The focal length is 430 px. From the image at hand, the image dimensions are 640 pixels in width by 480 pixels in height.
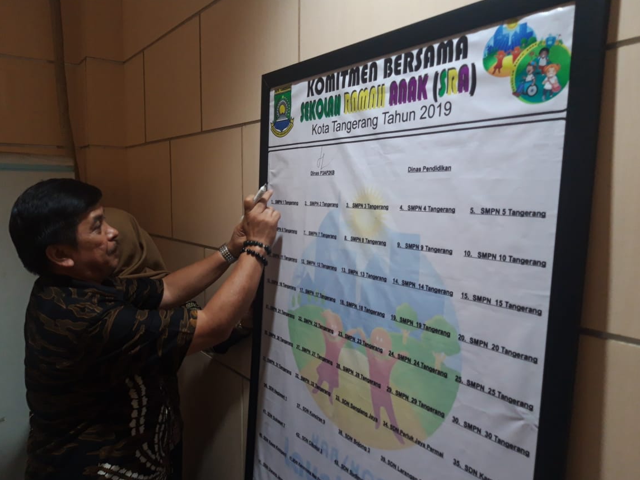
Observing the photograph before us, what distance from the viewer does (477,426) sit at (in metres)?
0.65

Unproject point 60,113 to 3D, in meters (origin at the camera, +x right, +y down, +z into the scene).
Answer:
(-1.15, -0.56, 1.88)

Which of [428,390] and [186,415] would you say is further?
[186,415]

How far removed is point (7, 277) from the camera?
5.96 feet

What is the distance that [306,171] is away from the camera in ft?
3.16

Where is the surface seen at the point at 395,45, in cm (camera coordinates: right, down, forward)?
(13, -34, 75)

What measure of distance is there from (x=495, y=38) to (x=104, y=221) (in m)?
0.93

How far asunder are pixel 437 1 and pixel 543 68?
249 millimetres

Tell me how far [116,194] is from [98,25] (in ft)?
2.49

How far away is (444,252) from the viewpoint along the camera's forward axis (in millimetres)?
693

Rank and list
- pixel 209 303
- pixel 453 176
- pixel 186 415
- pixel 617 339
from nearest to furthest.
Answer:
pixel 617 339, pixel 453 176, pixel 209 303, pixel 186 415

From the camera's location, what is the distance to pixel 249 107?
3.89ft

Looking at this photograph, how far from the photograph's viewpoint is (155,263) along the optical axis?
1449 mm

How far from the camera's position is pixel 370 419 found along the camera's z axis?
830 millimetres

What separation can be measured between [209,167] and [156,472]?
2.92 feet

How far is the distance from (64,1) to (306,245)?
5.91ft

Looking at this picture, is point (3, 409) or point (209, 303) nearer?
point (209, 303)

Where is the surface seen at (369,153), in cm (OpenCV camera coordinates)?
(10, -17, 81)

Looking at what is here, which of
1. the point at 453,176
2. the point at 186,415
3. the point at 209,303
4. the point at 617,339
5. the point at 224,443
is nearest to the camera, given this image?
the point at 617,339

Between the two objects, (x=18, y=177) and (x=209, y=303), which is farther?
(x=18, y=177)

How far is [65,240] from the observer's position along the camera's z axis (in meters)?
0.94

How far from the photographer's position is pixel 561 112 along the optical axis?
545 millimetres

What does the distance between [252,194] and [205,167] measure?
0.99 feet
